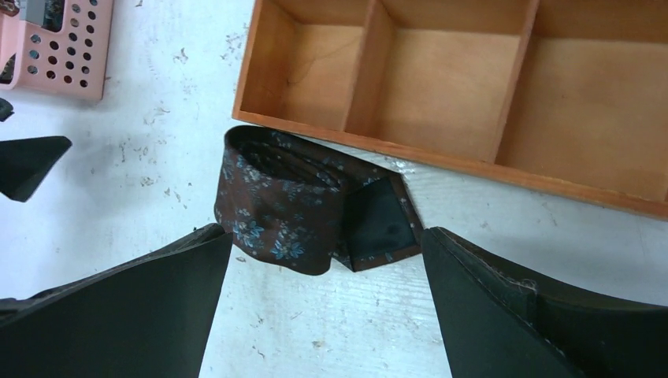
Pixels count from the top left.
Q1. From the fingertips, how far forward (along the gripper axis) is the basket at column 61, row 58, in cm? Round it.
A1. 24 centimeters

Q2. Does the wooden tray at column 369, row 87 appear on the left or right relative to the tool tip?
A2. right

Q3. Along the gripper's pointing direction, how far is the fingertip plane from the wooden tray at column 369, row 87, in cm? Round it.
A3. 11 centimeters

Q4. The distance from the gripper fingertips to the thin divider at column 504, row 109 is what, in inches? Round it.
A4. 4 inches

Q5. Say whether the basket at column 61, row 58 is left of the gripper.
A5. yes

